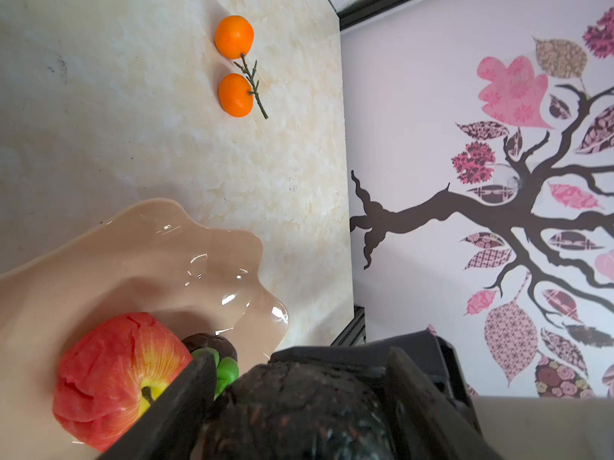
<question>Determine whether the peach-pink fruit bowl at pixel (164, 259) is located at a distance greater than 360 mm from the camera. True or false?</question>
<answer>False.</answer>
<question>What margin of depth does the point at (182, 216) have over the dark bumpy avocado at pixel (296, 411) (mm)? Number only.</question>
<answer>104</answer>
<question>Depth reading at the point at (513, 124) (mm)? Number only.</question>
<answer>535</answer>
